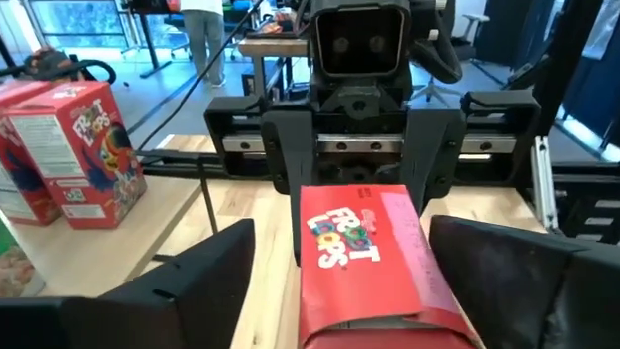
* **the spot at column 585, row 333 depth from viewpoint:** 2 inches
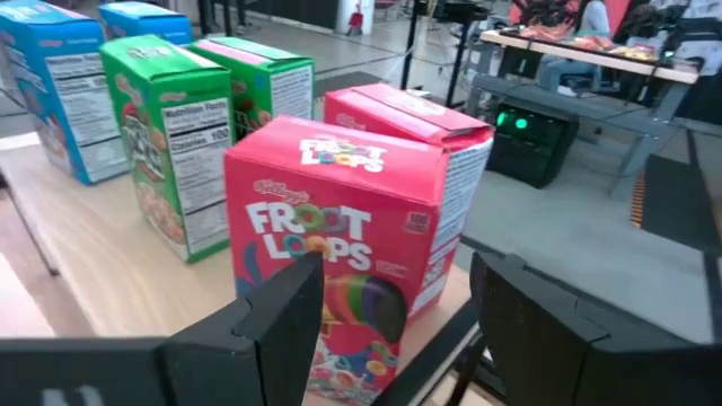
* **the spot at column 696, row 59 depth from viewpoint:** 84 inches
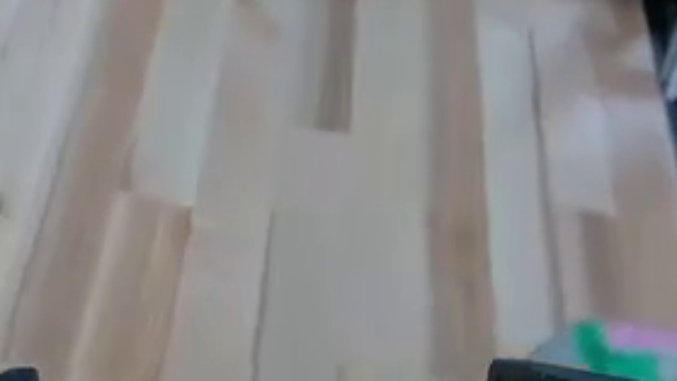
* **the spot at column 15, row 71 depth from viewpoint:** 18 inches
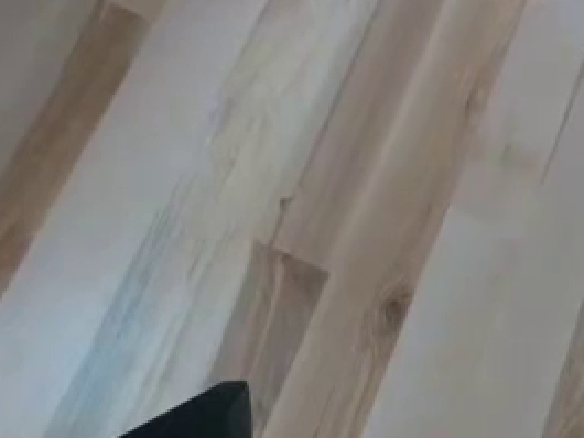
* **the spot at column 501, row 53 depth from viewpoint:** 16 inches
